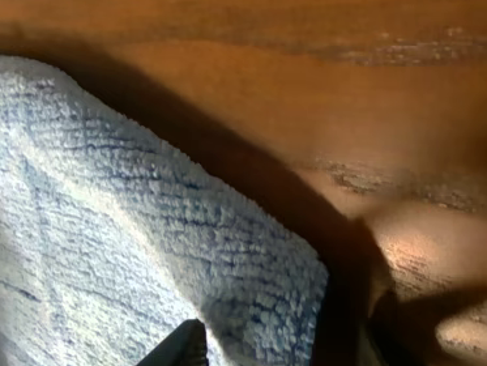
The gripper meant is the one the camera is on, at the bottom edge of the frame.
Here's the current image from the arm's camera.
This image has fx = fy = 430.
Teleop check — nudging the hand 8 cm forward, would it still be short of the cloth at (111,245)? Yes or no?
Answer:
No.
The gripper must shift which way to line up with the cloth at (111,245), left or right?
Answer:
Left.
